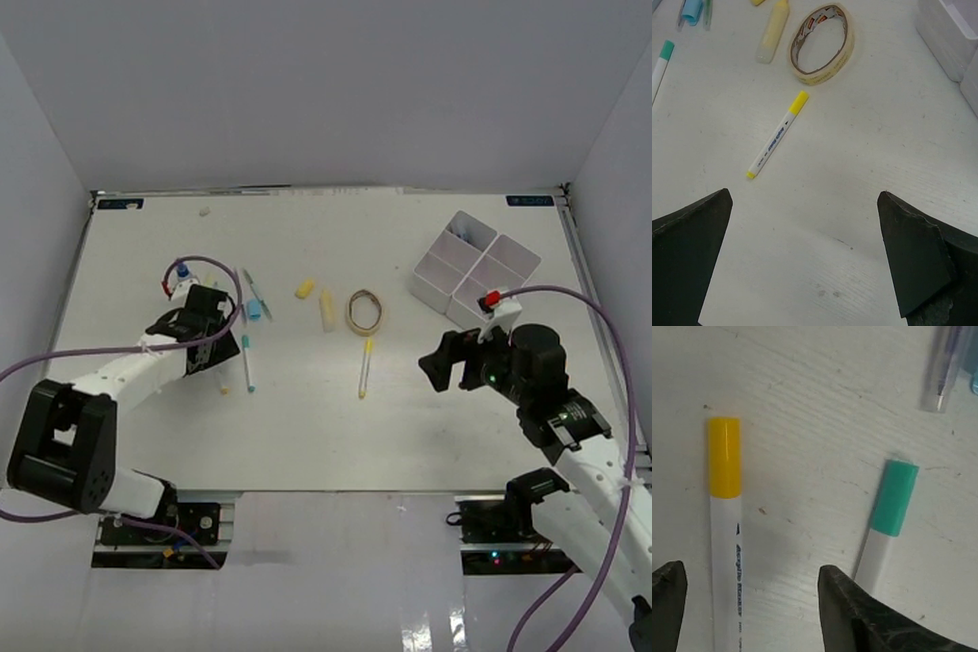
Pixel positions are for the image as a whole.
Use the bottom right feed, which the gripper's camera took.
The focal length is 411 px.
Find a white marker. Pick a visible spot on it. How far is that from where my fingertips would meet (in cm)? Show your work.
Where the fingertips would meet: at (750, 572), depth ~ 14.9 cm
White marker: at (723, 555), depth ~ 17.2 cm
Ahead = object depth - fingertip depth = 17.2 - 14.9 = 2.3 cm
Right of the fingertips ~ -1.2 cm
Down from the fingertips ~ -0.5 cm
Distance = sqrt(ahead**2 + right**2 + down**2) = sqrt(2.3**2 + (-1.2)**2 + (-0.5)**2) = 2.6 cm
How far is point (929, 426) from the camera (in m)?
0.170
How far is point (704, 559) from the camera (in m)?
0.175
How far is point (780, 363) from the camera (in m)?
0.157
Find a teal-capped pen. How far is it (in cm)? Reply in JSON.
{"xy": [890, 503], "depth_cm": 17.0}
